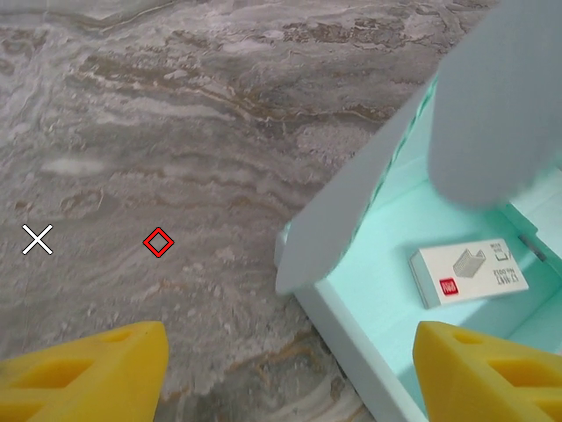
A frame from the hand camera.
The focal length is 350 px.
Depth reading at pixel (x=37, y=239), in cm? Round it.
I'd say 18 cm.
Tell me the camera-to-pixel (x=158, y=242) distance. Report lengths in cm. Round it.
Depth: 18 cm.
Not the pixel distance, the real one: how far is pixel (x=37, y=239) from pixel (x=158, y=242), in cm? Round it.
6 cm or so.
